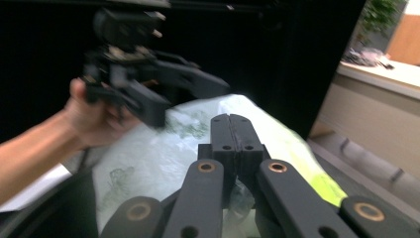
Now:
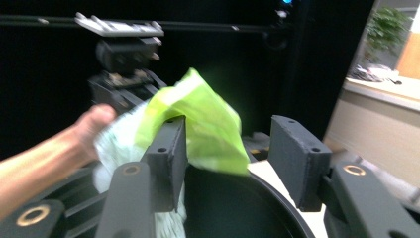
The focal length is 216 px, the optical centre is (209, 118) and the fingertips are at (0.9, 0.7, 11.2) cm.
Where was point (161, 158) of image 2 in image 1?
[204, 187]
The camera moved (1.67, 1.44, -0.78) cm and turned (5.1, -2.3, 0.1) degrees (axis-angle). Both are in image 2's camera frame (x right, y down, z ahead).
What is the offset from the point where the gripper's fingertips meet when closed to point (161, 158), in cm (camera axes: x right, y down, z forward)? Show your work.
In image 1: (204, 187)
Lens distortion: small
Without the rotation = (204, 187) rotated by (-5.1, 2.3, -0.1) degrees = (213, 209)
Shift in x = 213 - 161 = 52 px
Pixels from centre = 213 - 209 = 4 px
Depth = (focal length * move right - pixels from centre * move ahead) / shift = (216 * 1.67 - 4 * (-0.78)) / 52 = (360.72 - (-3.12)) / 52 = 363.84 / 52 = 7.0 cm
Right of the camera = (x - centre x) * depth / focal length = (161 - 209) * 7.0 / 216 = -1.6 cm
Down from the camera = (y - centre y) * depth / focal length = (158 - 118) * 7.0 / 216 = 1.3 cm
From the fingertips = (right, down, depth) - fingertips = (-1.6, 1.3, 7.0) - (0.9, 0.7, 11.2) = (-2.5, 0.6, -4.2) cm
Between the fingers? maybe
